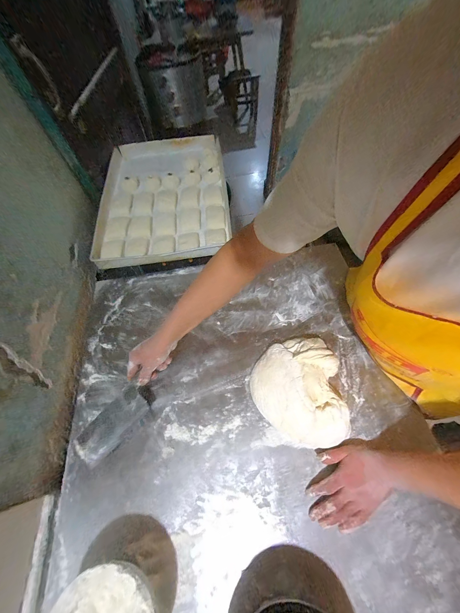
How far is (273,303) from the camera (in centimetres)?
62.1

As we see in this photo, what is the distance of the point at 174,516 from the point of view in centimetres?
41.8

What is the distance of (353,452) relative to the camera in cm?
42.6

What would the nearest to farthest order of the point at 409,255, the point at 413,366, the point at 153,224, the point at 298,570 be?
the point at 409,255 → the point at 413,366 → the point at 298,570 → the point at 153,224

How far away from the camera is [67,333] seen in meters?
0.571

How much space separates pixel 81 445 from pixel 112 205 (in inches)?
28.91

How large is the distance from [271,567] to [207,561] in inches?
4.63

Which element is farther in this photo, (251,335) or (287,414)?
(251,335)

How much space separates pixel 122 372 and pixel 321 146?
0.595 metres

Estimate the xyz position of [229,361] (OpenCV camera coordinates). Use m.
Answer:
(0.000, 0.138, 0.553)

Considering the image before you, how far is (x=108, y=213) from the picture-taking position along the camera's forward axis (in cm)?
76.0

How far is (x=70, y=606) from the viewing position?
12.98 inches

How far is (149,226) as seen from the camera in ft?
2.459

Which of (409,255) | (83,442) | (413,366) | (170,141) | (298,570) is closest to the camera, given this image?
(409,255)

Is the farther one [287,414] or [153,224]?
[153,224]

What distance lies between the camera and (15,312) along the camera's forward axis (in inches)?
17.39

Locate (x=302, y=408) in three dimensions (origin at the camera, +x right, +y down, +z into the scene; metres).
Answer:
(0.141, 0.199, 0.430)

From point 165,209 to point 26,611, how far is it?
94.3 centimetres

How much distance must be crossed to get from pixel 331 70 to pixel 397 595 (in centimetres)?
191.4

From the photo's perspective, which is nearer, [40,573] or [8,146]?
[40,573]

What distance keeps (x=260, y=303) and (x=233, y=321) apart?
3.66 inches

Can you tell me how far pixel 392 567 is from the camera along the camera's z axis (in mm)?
376

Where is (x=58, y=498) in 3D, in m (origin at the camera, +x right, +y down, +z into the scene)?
(-0.341, 0.384, 0.437)
